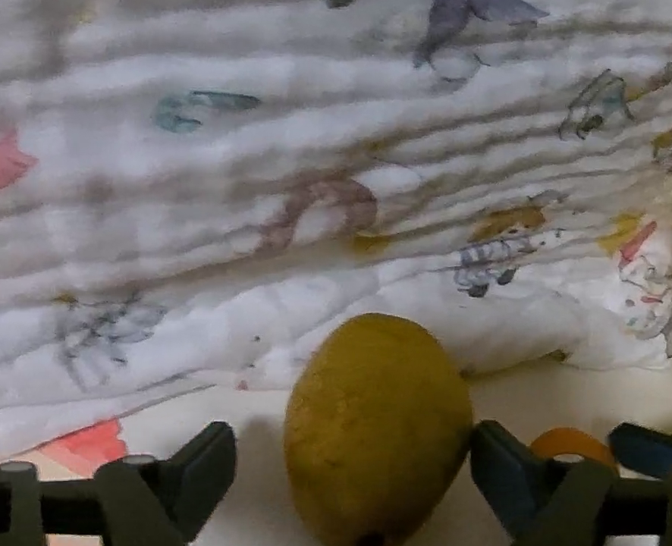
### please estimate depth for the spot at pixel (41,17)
93 mm

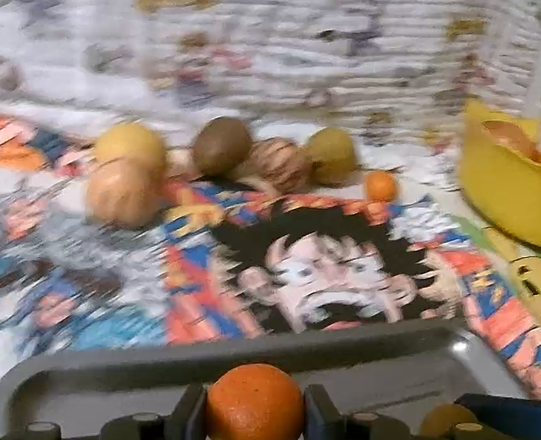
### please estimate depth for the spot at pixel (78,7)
369 mm

